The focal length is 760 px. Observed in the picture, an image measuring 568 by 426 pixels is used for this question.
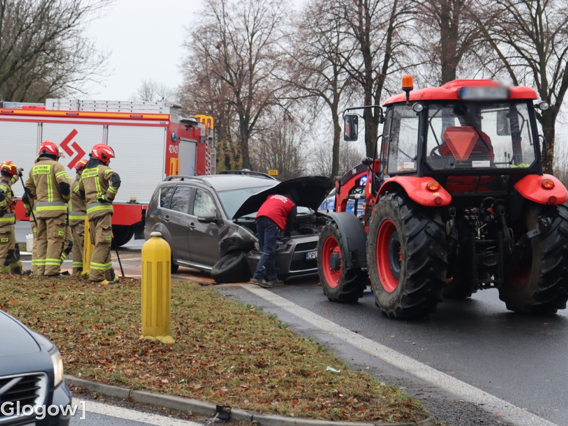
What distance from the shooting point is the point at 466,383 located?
586 cm

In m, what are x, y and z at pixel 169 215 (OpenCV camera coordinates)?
(-2.07, 0.05, 13.58)

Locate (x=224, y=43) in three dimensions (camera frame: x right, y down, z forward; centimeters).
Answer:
(-344, -972, 4324)

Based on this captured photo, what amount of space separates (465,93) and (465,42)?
55.7 ft

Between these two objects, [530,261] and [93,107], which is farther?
[93,107]

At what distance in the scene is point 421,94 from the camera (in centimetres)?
848

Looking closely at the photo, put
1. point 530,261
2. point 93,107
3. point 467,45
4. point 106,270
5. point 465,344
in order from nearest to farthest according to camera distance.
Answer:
1. point 465,344
2. point 530,261
3. point 106,270
4. point 93,107
5. point 467,45

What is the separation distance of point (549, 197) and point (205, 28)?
37.8 m

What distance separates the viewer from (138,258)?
55.0 ft

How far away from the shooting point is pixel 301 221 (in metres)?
12.5

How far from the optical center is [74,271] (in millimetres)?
12130

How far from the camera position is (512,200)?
8.46 m

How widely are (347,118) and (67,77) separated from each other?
2813 centimetres

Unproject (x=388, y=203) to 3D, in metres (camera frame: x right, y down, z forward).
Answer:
(1.18, -0.10, 8.48)

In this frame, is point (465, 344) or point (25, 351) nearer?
point (25, 351)

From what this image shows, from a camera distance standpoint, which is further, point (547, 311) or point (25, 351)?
point (547, 311)

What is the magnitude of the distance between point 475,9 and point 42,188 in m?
17.7

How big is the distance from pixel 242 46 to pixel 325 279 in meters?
35.3

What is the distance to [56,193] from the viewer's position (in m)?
11.7

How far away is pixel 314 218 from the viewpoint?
12.6 m

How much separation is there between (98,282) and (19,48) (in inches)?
784

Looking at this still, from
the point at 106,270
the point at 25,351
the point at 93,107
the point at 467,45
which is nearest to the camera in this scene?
the point at 25,351

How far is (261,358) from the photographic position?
6.25 meters
